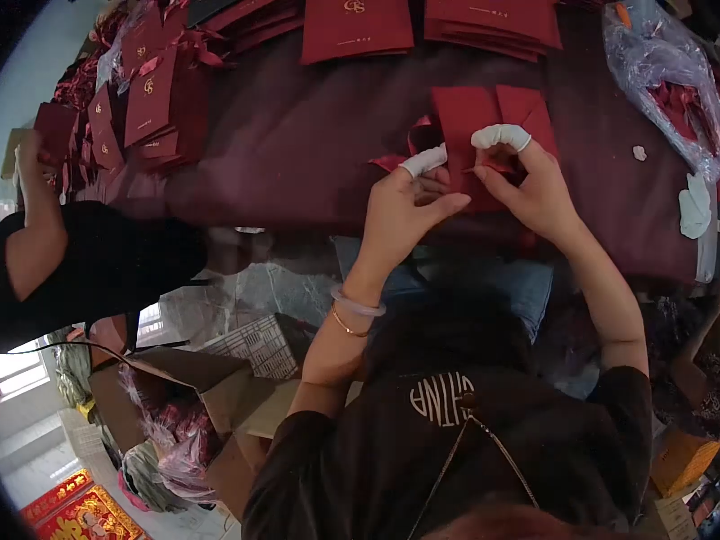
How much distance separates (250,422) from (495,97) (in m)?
0.845

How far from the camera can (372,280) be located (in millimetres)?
280

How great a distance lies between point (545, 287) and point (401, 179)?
43.8 centimetres

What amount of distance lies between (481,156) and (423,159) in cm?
5.7

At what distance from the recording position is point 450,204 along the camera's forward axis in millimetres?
249

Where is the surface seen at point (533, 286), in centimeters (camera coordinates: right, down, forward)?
(35.0, 3.3, 47.9)

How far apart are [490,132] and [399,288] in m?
0.371

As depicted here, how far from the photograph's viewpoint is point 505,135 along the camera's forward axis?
185 millimetres

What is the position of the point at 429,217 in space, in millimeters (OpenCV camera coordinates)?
(66, -50, 253)

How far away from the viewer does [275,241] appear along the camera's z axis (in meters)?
1.083

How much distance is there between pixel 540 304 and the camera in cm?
47.4

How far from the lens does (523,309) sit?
18.64 inches

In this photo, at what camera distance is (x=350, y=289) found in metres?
0.279

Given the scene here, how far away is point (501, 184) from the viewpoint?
0.218 m

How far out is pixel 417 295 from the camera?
0.514 m

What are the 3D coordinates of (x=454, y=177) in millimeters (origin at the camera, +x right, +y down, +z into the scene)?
(91, -91, 247)
